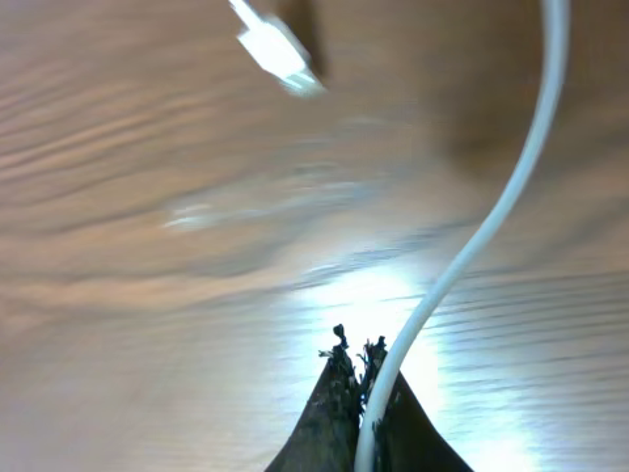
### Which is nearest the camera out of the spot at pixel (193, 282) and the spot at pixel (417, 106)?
Of the two, the spot at pixel (193, 282) and the spot at pixel (417, 106), the one nearest the camera is the spot at pixel (417, 106).

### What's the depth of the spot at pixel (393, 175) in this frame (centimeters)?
Seen from the camera, the spot at pixel (393, 175) lies at a depth of 14.8 cm.

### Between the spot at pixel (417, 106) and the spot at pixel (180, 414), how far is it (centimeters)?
Going straight from the spot at pixel (180, 414) to the spot at pixel (417, 106) covers 19.0 cm.

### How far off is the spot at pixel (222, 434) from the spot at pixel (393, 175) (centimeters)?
The actual distance between the spot at pixel (393, 175) and the spot at pixel (222, 434) is close to 15.8 cm.

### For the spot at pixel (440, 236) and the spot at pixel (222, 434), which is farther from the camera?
Of the spot at pixel (440, 236) and the spot at pixel (222, 434), the more distant from the viewpoint is the spot at pixel (222, 434).

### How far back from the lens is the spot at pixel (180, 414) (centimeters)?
Judging by eye, the spot at pixel (180, 414) is 22.5 cm from the camera.

